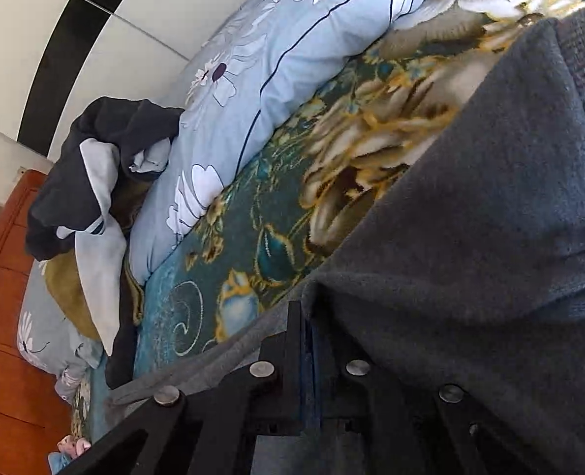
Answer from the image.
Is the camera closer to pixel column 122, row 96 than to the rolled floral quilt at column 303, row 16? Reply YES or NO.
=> NO
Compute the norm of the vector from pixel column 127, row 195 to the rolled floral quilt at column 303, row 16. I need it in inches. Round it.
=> 16 inches
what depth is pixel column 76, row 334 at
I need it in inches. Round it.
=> 23 inches
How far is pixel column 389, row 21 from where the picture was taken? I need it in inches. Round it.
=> 8 inches
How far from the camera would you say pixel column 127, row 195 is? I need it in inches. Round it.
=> 19 inches
